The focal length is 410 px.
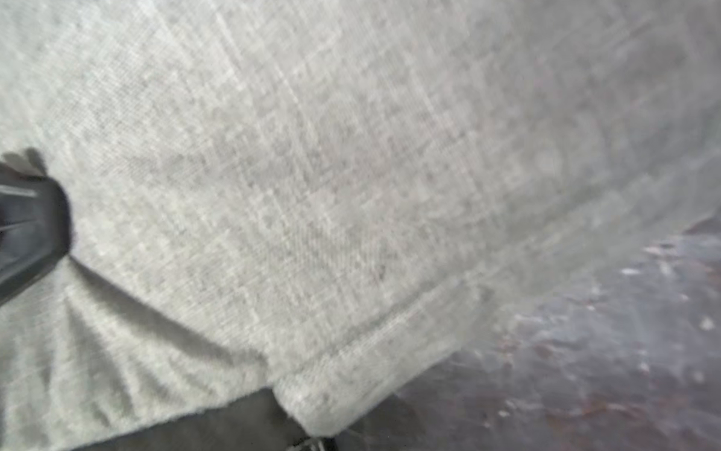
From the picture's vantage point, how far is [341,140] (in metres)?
0.074

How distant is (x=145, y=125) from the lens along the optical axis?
0.080 metres

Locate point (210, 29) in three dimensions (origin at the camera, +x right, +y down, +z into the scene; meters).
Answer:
(-0.028, -0.034, 0.075)

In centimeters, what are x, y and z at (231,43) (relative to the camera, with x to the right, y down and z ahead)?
(-2.4, -3.1, 7.4)

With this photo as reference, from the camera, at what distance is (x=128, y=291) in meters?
0.097

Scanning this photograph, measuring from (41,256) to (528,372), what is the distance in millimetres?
116

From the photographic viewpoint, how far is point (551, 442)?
88 millimetres

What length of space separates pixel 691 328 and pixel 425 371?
5.1 cm

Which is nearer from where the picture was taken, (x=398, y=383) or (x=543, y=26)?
(x=543, y=26)

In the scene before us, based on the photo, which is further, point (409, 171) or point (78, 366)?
point (78, 366)

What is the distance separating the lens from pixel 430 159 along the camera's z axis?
79 millimetres

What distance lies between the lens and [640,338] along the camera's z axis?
0.087 metres

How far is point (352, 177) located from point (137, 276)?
5.8cm

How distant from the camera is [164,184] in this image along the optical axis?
81mm

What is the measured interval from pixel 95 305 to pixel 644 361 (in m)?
0.126

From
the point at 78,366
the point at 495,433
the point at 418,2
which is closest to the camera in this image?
the point at 418,2

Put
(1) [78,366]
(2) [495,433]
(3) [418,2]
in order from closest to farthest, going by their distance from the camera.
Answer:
(3) [418,2]
(2) [495,433]
(1) [78,366]

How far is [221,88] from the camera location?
0.075m

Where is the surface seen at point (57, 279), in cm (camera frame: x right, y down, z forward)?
(-8.1, 1.4, 9.9)

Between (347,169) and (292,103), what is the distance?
15 millimetres

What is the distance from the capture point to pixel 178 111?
78 mm

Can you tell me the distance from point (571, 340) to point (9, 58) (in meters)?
0.138
